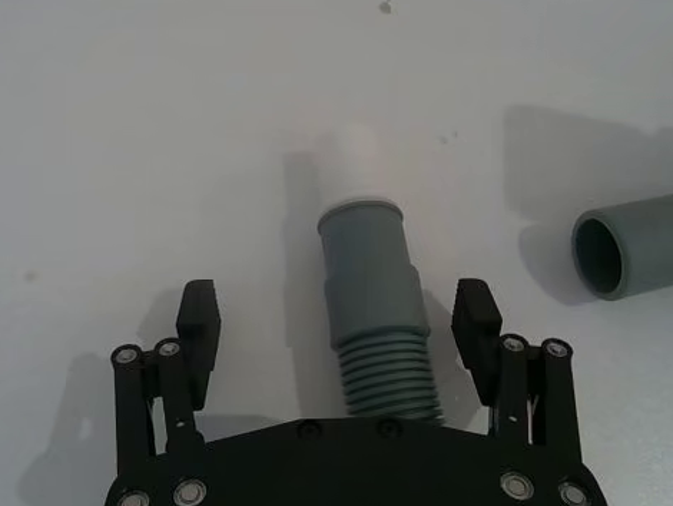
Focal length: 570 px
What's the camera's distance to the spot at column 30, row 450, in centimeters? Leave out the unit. 16.2
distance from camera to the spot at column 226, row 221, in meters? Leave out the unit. 0.189
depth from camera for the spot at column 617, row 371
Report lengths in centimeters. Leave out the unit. 18.7
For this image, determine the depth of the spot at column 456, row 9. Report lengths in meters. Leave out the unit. 0.233
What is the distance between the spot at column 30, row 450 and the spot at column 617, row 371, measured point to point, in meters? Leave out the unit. 0.184
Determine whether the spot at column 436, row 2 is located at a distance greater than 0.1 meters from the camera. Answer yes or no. yes
